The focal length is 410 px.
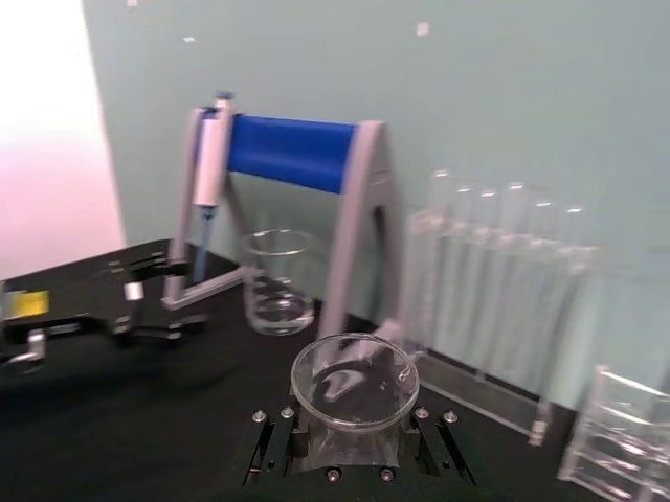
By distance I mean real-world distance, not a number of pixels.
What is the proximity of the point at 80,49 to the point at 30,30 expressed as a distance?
0.285ft

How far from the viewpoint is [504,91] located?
1.229 ft

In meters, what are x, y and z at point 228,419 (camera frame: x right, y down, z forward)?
(-0.099, 0.162, 0.394)

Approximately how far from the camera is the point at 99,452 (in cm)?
35.6

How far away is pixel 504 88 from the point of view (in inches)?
14.72

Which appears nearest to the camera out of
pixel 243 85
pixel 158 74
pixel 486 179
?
pixel 486 179

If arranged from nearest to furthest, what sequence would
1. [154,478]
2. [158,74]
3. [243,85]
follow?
[154,478], [243,85], [158,74]

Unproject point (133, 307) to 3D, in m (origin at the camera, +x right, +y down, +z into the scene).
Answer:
(-0.170, 0.048, 0.350)

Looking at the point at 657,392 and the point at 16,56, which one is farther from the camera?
the point at 16,56

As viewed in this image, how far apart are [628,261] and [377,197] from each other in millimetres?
225

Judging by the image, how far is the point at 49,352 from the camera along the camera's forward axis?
0.48 meters

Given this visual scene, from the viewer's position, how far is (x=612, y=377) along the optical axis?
14.69 inches

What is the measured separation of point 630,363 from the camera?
370 millimetres

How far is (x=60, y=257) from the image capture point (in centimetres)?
96.7

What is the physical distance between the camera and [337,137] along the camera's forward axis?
401mm

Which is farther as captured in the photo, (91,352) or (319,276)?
(319,276)

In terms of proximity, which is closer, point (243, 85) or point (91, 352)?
point (91, 352)

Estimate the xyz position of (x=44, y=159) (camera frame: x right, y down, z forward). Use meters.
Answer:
(-0.627, -0.200, 0.889)

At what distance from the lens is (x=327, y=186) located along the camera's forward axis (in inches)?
16.26

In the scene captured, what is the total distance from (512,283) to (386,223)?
14.1 centimetres

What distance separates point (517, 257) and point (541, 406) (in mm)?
139

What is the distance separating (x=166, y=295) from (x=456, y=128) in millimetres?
439

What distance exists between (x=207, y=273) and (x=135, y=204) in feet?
1.32
